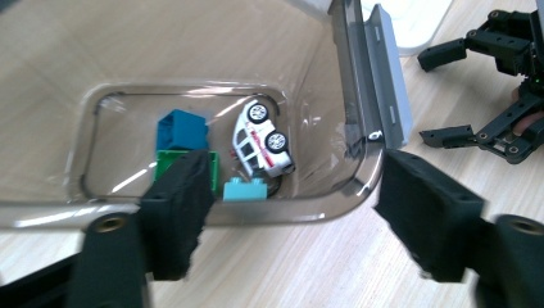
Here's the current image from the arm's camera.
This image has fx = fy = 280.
As for the surface at 280,171 and the grey latch at 389,112, the farther away is the surface at 280,171.
The actual distance between the surface at 280,171 and the surface at 436,286 is close to 162 mm.
In the depth comparison of the surface at 205,130 and the surface at 204,51, the closer one is the surface at 205,130.
The z-distance from the camera to the surface at 284,81 is 282 mm.
In camera coordinates, the surface at 253,28 has a depth of 302 mm.
Checking the surface at 436,286 against the surface at 416,109, the farther from the camera turns out to be the surface at 416,109.
The Euclidean distance from the grey latch at 389,112 to the surface at 253,28 measures 209 mm.
